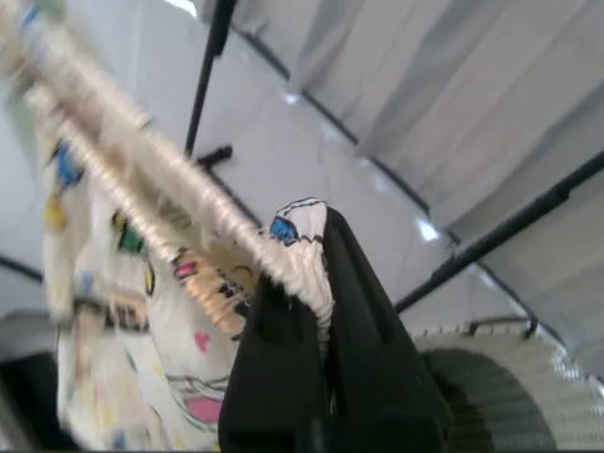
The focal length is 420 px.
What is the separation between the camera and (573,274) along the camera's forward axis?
1364mm

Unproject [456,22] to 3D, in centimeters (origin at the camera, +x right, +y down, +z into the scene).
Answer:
(46.4, -61.7, 127.0)

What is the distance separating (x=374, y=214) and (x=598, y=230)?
0.664 m

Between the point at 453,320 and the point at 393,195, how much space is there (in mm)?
507

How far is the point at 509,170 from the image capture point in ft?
4.339

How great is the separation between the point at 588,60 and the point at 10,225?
5.048 ft

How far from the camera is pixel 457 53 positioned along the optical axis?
1.315 metres

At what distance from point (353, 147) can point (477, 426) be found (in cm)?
104.7

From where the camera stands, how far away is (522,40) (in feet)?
3.891

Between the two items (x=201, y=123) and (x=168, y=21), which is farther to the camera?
(x=168, y=21)

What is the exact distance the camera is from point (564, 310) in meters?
1.436

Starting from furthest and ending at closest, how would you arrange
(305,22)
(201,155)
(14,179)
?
(305,22), (201,155), (14,179)

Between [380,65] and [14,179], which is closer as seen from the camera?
[14,179]

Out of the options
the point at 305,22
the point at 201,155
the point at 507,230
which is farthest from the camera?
the point at 305,22

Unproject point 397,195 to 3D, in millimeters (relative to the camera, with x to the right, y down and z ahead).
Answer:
(364, -121, 1618)

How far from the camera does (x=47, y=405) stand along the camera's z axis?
63.0 cm

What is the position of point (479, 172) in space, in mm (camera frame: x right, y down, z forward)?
(601, -185, 1443)

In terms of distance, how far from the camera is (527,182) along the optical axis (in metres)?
1.299

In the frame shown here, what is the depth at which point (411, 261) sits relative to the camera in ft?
4.815

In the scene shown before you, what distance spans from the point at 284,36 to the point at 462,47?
0.719 metres

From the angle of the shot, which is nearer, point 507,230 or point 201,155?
point 507,230

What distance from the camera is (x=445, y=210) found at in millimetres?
1523

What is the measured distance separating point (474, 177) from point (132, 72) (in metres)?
1.274
